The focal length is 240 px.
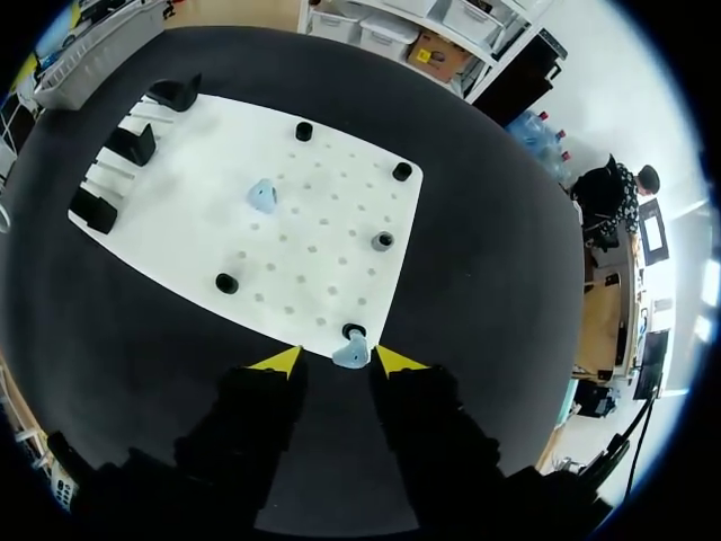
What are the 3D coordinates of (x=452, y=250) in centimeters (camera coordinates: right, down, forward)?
(8.5, -1.0, 17.8)

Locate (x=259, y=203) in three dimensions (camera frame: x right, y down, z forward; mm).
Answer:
(-45, -31, 116)

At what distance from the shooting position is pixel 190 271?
0.126 m

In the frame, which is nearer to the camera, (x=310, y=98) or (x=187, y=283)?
(x=187, y=283)

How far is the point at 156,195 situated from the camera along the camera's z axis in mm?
126

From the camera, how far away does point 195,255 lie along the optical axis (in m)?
0.128

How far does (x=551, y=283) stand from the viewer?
21.0 cm

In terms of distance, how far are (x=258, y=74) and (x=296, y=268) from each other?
0.673ft

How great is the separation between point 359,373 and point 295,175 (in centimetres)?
14.0

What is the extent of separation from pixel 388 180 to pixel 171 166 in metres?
0.167

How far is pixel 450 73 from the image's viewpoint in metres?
1.058

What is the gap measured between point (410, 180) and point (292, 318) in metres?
0.133

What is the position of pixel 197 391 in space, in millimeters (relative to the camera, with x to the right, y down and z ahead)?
(-98, 84, 117)

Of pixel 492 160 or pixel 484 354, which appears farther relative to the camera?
pixel 492 160

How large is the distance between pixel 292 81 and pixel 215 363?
24.9cm

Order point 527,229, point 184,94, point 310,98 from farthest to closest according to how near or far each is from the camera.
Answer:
point 527,229, point 310,98, point 184,94

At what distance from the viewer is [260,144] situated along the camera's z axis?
15.2cm

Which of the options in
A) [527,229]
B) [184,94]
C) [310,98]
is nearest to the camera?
[184,94]

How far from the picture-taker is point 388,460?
13.5 cm

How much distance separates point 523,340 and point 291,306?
0.223 meters

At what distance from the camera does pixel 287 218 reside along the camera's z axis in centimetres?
14.7

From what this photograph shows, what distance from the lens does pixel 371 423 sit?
0.457 ft

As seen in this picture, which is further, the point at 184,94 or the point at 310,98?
the point at 310,98
